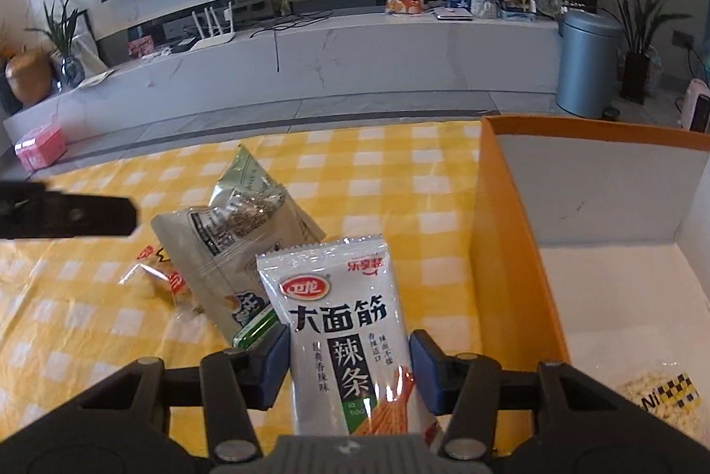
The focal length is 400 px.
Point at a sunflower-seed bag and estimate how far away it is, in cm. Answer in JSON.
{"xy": [232, 247], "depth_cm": 24.4}
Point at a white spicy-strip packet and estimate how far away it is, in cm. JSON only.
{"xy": [345, 336], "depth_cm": 13.2}
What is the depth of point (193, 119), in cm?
162.7
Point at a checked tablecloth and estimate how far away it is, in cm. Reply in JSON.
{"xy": [70, 309], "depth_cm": 29.7}
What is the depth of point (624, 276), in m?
0.253
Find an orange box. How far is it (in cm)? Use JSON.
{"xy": [509, 257], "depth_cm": 17.5}
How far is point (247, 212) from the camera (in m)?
0.250
